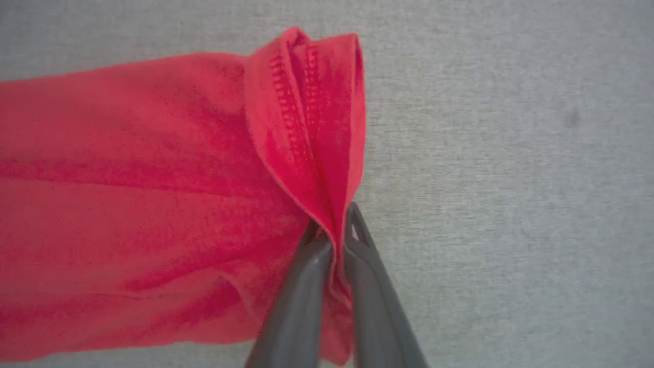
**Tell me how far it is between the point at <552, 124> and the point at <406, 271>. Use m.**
0.107

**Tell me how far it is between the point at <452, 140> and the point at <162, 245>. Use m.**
0.143

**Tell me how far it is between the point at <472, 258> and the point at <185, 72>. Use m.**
0.159

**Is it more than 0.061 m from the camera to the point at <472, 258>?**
Yep

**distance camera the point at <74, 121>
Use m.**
0.109

